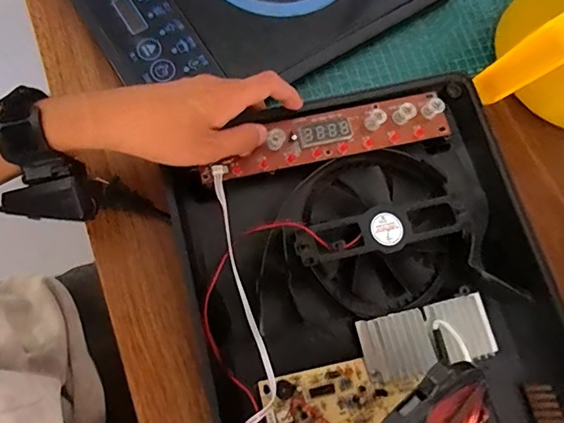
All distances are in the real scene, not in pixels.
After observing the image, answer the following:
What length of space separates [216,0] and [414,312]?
12.58 inches

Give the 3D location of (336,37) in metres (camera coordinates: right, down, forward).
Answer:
(0.048, -0.168, 0.448)

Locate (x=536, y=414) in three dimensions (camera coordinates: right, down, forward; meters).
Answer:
(0.189, 0.152, 0.415)

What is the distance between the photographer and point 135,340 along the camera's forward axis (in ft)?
1.243

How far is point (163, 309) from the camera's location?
1.267 ft

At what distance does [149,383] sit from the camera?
14.80 inches

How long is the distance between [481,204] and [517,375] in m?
0.134

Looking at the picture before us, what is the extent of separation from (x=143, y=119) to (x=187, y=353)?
194mm

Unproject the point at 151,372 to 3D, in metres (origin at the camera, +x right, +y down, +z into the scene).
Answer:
(-0.107, 0.126, 0.378)

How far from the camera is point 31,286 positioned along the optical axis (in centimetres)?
49.8

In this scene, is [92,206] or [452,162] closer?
[92,206]

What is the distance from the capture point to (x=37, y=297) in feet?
1.620

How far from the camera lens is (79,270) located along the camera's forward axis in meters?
0.568

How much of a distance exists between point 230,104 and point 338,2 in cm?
20.4

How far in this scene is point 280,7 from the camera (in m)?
0.448

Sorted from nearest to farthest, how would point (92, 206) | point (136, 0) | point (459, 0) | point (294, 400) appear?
point (92, 206) → point (294, 400) → point (136, 0) → point (459, 0)

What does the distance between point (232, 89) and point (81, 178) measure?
0.413 ft

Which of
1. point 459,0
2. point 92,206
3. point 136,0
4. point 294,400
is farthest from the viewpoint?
point 459,0

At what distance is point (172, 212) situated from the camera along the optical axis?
370 mm

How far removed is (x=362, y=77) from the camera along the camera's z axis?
1.539 ft

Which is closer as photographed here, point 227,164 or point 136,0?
point 227,164

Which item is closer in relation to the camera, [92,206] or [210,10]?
[92,206]

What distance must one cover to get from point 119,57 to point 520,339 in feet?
1.366
